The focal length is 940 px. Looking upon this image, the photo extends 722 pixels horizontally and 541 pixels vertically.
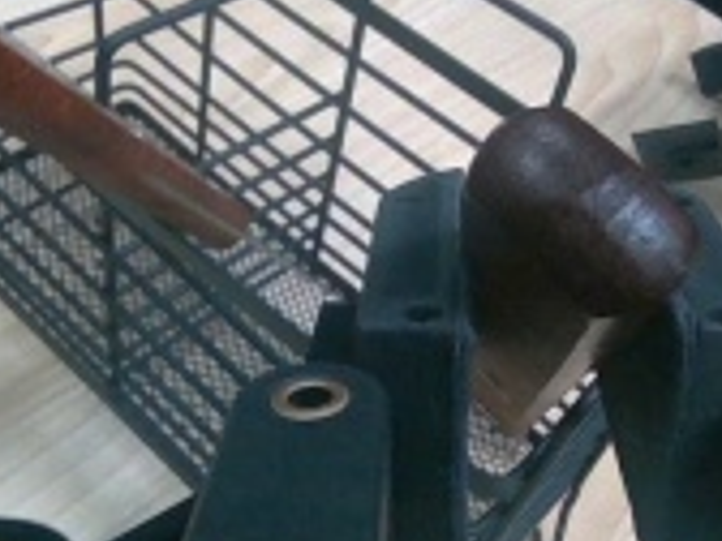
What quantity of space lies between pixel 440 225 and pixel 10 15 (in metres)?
0.360

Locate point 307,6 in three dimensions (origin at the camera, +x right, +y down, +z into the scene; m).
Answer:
(-0.024, -0.125, 0.438)

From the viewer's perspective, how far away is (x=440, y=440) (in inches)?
3.16

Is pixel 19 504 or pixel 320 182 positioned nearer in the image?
pixel 19 504

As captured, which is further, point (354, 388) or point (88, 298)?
point (88, 298)

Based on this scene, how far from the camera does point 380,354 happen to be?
78 mm

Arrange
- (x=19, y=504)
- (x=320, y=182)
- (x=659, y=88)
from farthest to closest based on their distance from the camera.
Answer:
(x=659, y=88)
(x=320, y=182)
(x=19, y=504)

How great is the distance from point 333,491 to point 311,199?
0.971 feet

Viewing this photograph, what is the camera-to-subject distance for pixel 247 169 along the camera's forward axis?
14.22 inches

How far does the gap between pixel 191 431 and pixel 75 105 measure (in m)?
0.169

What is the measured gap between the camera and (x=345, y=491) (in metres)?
0.062

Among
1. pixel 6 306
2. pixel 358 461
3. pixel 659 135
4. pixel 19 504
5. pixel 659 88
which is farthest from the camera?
pixel 659 88

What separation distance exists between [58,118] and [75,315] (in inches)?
7.44

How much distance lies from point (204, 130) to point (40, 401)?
0.120 meters

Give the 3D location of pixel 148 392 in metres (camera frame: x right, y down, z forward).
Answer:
(-0.063, 0.037, 0.291)

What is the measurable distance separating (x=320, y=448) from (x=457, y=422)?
0.69 inches

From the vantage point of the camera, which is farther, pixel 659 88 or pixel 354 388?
pixel 659 88

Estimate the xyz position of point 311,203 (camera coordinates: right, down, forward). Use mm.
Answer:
(-18, -25, 353)

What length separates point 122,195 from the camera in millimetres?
156

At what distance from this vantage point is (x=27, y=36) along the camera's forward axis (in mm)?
396

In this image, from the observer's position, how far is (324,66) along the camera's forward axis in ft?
1.348

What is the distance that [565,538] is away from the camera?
0.931 ft

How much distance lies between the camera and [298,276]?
331mm
